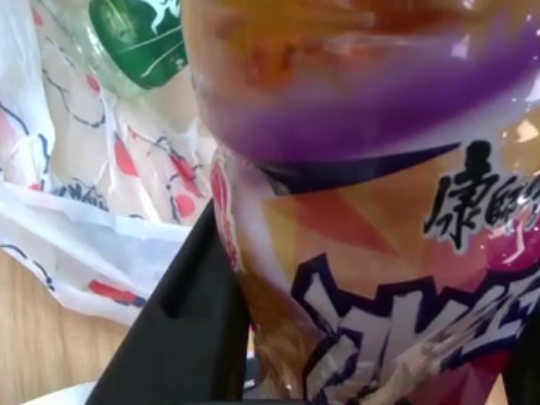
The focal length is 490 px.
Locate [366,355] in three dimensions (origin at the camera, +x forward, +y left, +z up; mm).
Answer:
(76, -15, -24)

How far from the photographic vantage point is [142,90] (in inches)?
13.74

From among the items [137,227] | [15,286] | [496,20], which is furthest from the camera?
[137,227]

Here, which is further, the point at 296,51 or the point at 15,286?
the point at 15,286

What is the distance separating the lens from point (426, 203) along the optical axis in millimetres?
61

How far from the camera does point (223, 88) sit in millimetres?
62

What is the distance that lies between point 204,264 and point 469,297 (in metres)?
0.047

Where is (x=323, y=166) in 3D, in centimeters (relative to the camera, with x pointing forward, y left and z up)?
(6.0, -0.7, 0.5)

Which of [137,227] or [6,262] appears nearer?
[6,262]

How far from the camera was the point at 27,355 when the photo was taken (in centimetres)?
19.3

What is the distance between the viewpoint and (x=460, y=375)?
3.13 inches

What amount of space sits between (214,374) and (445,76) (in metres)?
0.050

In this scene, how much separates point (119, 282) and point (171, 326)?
0.513 ft

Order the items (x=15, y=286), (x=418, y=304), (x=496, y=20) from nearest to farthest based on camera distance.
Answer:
(x=496, y=20) < (x=418, y=304) < (x=15, y=286)

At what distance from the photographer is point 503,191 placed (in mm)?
61

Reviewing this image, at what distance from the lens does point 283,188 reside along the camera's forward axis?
0.065m

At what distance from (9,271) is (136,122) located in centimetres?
16.4

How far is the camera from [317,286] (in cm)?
7.1

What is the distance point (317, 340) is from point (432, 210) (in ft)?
0.098

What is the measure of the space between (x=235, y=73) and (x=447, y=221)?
3.3cm

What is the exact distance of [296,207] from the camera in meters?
0.066

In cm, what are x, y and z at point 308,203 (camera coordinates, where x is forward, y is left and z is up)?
(6.4, -0.5, 0.0)
